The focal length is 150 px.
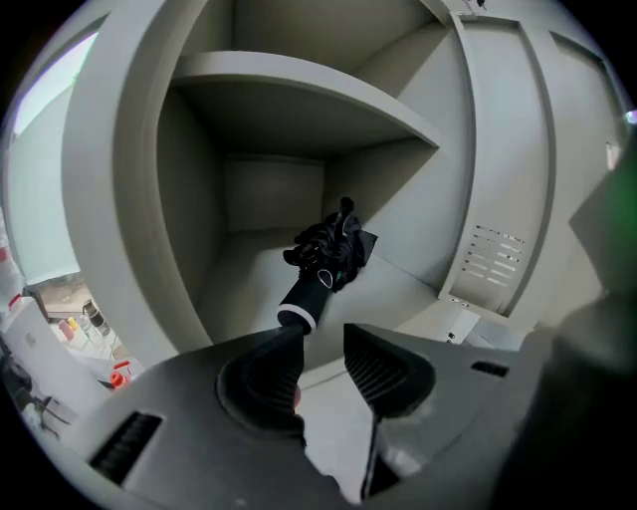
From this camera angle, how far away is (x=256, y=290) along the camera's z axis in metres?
0.158

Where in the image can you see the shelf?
(298,85)

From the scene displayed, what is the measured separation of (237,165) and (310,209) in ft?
0.782

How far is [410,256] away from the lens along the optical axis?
0.212 metres

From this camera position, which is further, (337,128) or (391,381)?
(337,128)

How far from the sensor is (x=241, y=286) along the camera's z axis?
0.162m

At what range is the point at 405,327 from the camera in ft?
0.395

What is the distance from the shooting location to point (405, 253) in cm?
22.0

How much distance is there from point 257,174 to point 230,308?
1.179 ft

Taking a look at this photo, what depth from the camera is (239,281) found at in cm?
17.1

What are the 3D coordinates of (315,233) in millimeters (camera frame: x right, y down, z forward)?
(-5, -20, 157)

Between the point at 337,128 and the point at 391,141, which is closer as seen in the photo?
the point at 337,128

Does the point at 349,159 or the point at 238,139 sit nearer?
the point at 238,139

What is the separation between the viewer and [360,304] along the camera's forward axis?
148 millimetres

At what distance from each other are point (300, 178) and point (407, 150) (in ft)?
0.977

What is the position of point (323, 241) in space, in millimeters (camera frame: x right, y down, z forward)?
(4, -11, 149)

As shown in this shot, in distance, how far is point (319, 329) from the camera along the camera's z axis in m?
0.117

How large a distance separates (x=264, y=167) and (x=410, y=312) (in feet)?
1.445

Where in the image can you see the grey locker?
(130, 198)
